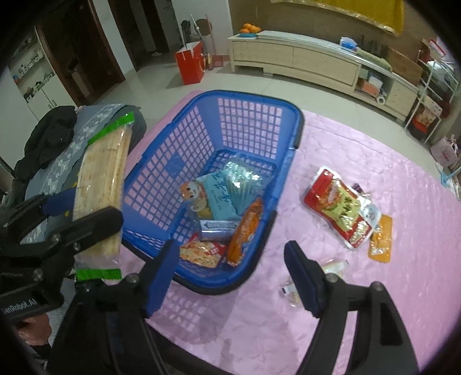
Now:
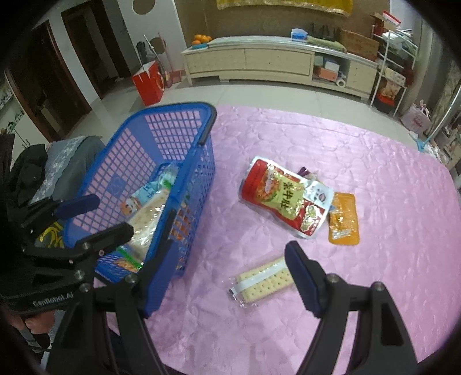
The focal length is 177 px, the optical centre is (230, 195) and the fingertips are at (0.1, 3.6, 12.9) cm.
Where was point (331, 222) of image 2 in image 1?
[372, 239]
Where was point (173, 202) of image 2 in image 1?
[274, 202]
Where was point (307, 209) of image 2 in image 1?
[359, 224]
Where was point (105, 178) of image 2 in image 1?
[165, 155]
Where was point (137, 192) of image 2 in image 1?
[204, 178]
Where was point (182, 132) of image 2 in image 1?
[255, 124]
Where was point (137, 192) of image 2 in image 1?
[203, 178]
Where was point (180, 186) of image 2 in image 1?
[281, 188]
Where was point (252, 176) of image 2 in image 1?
[318, 184]
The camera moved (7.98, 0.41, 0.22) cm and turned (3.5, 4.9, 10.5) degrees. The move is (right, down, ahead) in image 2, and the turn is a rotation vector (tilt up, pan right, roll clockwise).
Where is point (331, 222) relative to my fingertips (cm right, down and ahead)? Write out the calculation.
Match in image 1: (372, 239)
Lens distortion: too large to triangulate
Depth by eye ~ 24.1 cm
Right of the camera ~ 15.7 cm
Down from the camera ~ 4.1 cm
Offset = (right, down, depth) - fingertips = (15.7, 4.1, 24.1) - (0.1, 3.6, 12.9) = (15.6, 0.5, 11.2) cm
Between the fingers? no
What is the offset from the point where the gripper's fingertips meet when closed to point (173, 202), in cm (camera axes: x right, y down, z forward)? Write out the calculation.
Match in image 1: (274, 202)
Lens distortion: small
Without the rotation = (274, 202) rotated by (-3.5, -4.9, -10.5) degrees = (260, 206)
Parallax in x = 260 - 173 = 87 px
Pixels from centre = 260 - 230 = 30 px
Depth = (focal length * move right - pixels from centre * move ahead) / parallax = (177 * 7.98 - 30 * 0.22) / 87 = (1412.46 - 6.6) / 87 = 1405.86 / 87 = 16.2 cm
Right of the camera ~ -5.4 cm
Down from the camera ~ 0.6 cm
Offset = (right, down, depth) - fingertips = (-5.4, 0.6, 16.2) - (0.1, 3.6, 12.9) = (-5.5, -3.0, 3.3) cm
Between the fingers? no
